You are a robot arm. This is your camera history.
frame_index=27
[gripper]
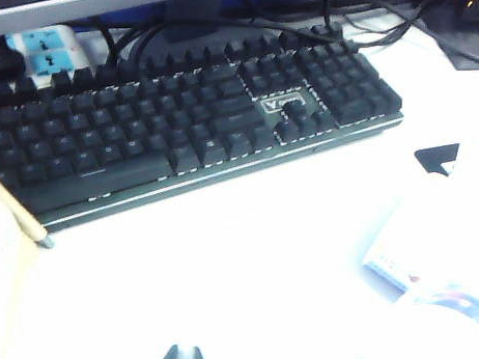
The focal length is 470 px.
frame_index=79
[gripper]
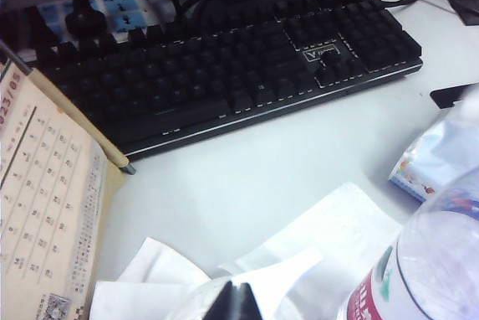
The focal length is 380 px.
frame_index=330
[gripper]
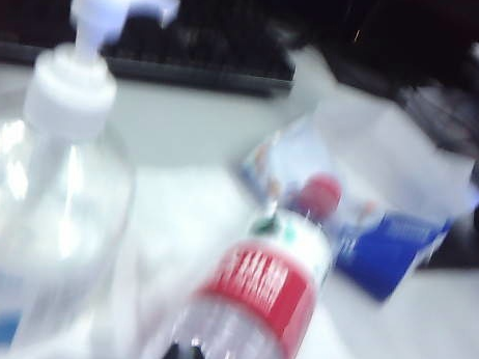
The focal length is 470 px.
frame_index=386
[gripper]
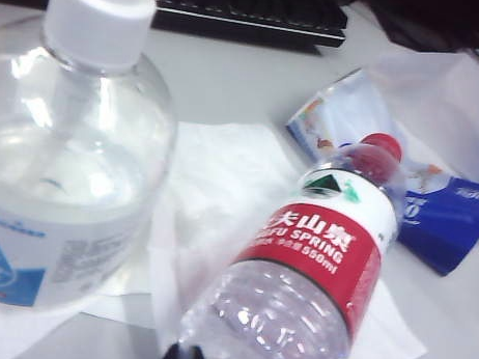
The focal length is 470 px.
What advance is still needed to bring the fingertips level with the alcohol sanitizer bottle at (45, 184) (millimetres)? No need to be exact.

Approximately 60 mm.

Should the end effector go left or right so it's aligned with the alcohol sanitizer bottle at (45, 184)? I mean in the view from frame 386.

Left, judging by the image.

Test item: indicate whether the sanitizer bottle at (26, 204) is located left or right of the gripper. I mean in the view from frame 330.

Left, no doubt.

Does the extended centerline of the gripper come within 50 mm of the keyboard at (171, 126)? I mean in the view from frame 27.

nope

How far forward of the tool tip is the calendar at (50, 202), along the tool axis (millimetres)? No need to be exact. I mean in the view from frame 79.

121 mm or so.

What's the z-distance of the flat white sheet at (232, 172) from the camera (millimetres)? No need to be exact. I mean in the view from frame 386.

310 mm, roughly.

